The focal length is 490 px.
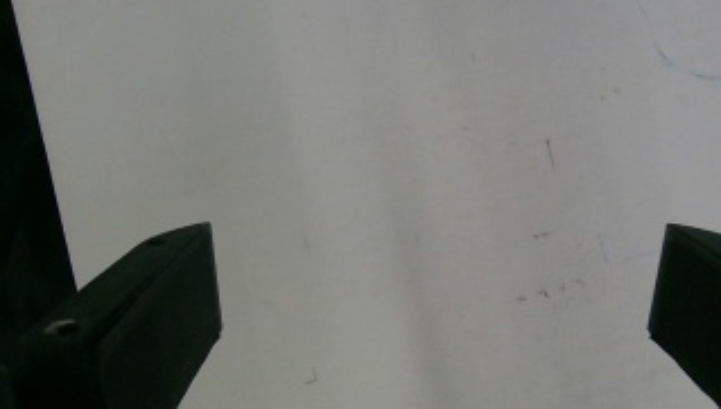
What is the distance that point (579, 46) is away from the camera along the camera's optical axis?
0.771 ft

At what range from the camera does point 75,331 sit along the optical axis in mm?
64

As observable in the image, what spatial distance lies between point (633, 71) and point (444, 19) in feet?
0.315

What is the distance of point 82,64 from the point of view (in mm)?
249

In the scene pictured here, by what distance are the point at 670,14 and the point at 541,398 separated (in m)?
0.197

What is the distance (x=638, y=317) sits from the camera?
0.738 ft

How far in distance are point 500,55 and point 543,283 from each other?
0.112 meters

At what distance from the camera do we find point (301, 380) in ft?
0.764

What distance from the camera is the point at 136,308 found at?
0.232 ft

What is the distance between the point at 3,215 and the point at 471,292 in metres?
0.312

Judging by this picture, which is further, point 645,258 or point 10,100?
point 10,100

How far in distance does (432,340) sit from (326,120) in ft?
0.383

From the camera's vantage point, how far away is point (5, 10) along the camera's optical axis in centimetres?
35.7

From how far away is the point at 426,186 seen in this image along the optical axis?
9.25 inches

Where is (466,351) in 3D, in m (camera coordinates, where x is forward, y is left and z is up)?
(0.229, -0.051, -0.070)

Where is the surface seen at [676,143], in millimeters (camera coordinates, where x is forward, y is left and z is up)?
(229, -153, 30)

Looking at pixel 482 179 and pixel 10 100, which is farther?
pixel 10 100

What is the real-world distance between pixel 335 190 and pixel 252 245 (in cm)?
4.8

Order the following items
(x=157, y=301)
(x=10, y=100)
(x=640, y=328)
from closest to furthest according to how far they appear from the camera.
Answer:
(x=157, y=301)
(x=640, y=328)
(x=10, y=100)

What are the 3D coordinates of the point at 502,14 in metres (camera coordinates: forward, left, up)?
(0.238, -0.070, 0.093)

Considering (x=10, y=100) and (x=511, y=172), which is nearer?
(x=511, y=172)

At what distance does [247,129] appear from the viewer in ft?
0.793

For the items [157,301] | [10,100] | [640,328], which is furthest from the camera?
[10,100]
